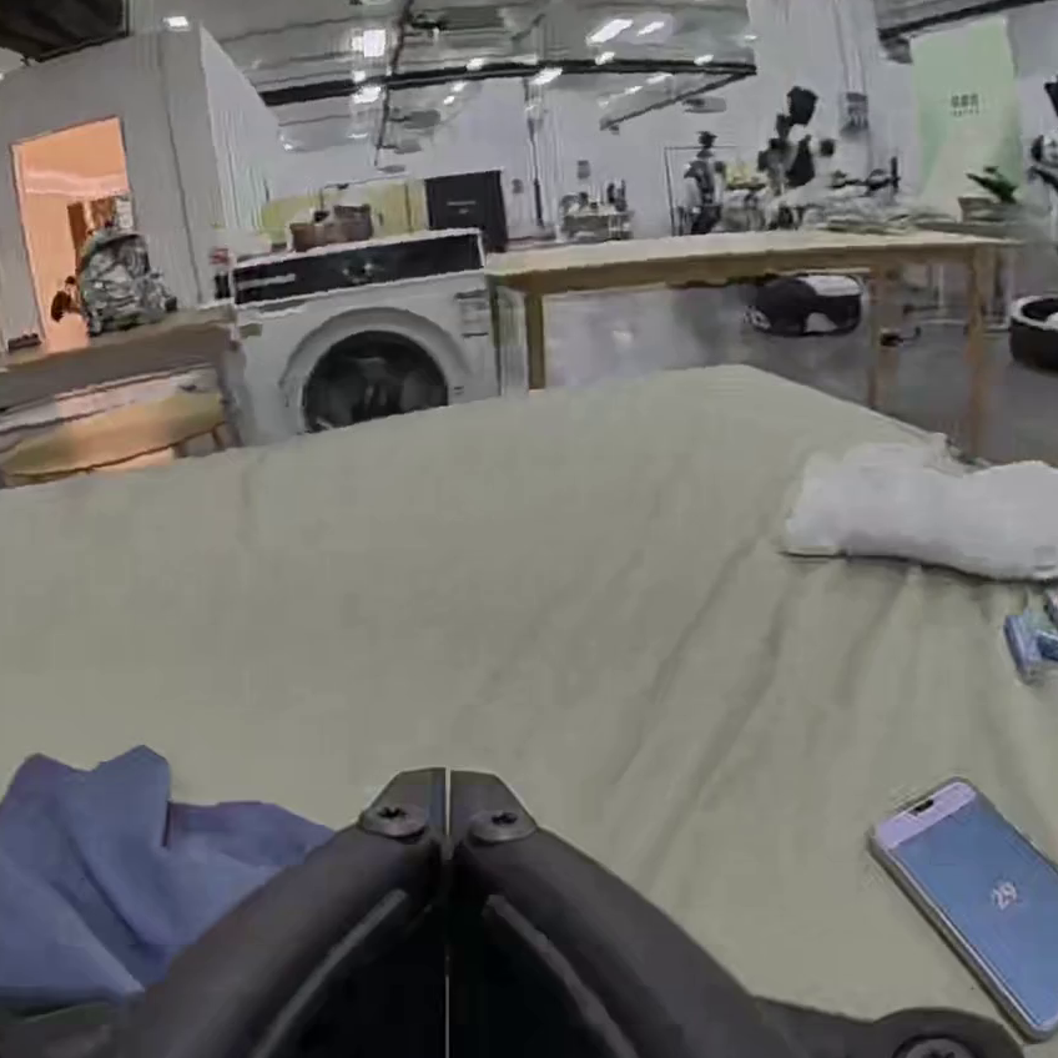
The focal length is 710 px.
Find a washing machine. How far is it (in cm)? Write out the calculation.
Position in the image: (373, 328)
Endpoints: (241, 353), (490, 314)
Apparent size = √((490 − 241)² + (353 − 314)²) = 252 px
True size ≈ 59.2 cm
Distance from the camera = focal length × true size / apparent size = 710 × 59.2 / 252 = 166.8 cm
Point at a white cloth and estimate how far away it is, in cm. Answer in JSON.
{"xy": [881, 502], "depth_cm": 56.2}
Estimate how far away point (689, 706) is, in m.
0.427
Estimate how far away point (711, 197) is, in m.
6.351
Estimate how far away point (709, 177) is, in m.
6.268
